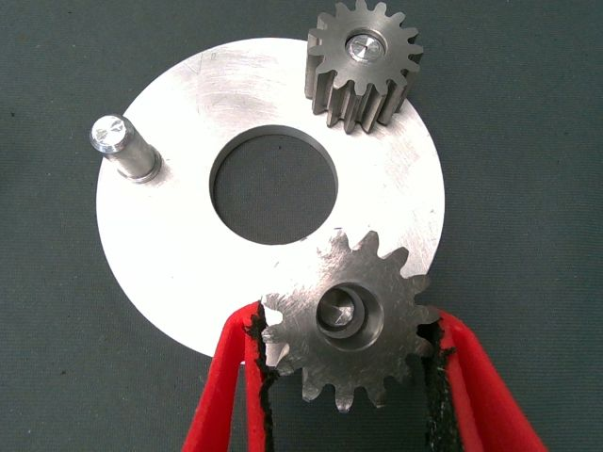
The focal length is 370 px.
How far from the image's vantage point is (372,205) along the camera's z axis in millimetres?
140

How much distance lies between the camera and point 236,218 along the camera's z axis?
14.4 centimetres

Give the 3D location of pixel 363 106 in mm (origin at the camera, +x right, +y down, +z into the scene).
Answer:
(20, -45, 133)

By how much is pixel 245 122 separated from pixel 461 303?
111 mm

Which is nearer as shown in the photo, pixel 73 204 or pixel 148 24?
pixel 73 204

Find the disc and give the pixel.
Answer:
(180, 254)

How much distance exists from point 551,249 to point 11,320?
0.21 m

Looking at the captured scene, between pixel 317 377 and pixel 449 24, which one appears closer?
pixel 317 377

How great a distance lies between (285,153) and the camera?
151 millimetres

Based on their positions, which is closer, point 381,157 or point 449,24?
point 381,157

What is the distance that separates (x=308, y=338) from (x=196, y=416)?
0.086ft

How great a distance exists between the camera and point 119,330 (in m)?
0.14

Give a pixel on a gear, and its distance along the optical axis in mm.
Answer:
(350,325), 87 mm

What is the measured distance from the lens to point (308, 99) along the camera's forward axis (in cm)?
14.8

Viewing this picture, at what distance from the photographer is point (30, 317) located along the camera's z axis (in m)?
0.13

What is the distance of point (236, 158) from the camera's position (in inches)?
5.89

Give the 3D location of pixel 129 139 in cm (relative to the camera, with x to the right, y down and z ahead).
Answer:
(-5.7, -2.9, 11.7)

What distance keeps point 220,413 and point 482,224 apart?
0.12 meters

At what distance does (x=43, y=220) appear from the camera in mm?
141
